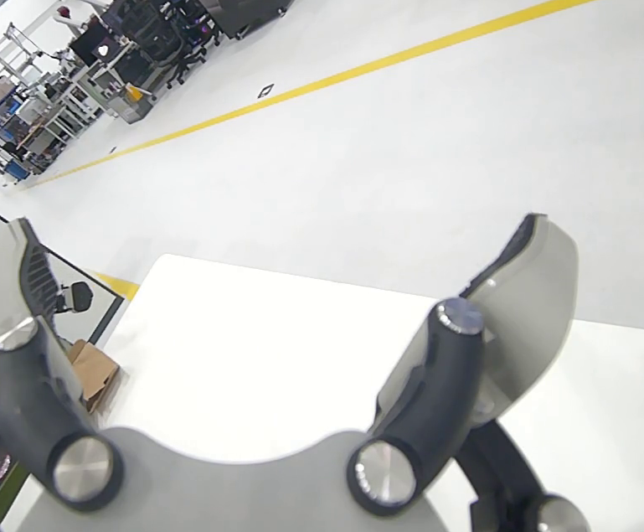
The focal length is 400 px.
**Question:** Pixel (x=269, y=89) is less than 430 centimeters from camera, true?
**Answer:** Yes

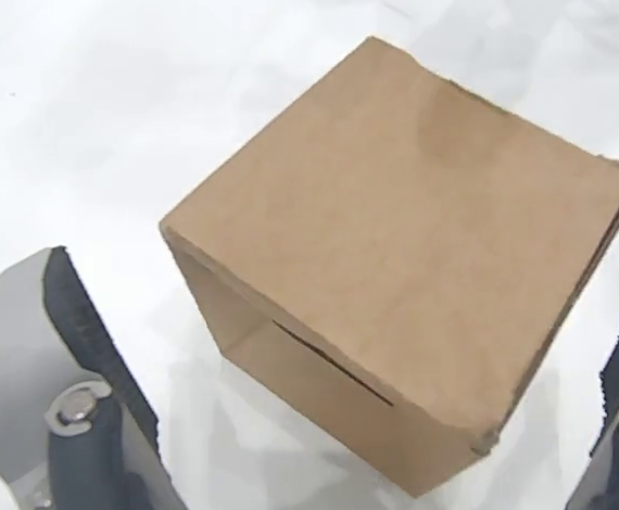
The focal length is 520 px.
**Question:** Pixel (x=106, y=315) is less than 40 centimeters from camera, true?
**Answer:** Yes

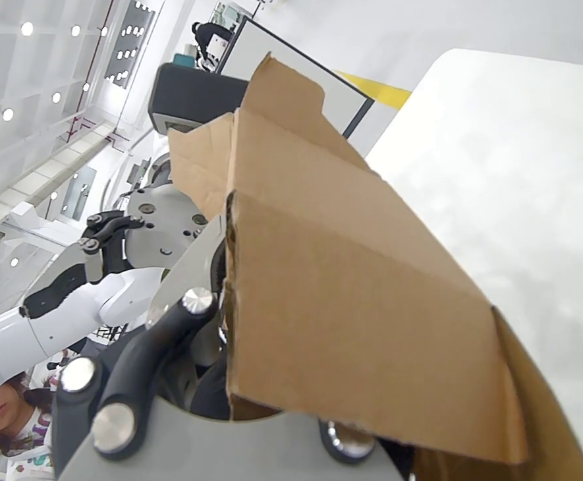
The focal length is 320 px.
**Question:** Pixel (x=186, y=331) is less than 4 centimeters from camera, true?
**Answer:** No

